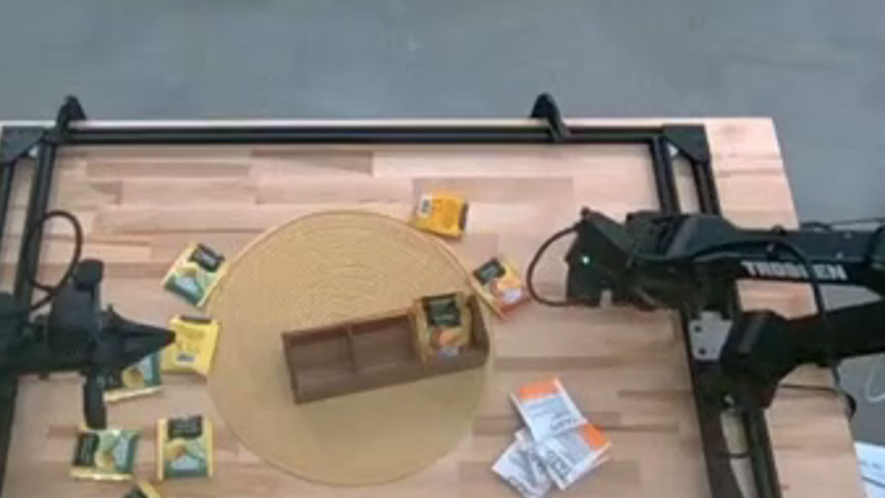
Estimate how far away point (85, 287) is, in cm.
91.5
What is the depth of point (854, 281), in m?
0.724
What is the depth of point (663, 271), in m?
0.840
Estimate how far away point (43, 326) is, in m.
0.881
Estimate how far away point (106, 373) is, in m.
0.904
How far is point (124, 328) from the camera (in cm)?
91.1
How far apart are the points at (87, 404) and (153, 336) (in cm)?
11.3
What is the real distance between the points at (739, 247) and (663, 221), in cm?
10.6
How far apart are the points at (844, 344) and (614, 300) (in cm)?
26.6
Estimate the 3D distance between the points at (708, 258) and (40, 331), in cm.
67.9
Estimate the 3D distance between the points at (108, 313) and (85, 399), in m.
0.109
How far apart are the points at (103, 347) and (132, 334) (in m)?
0.039
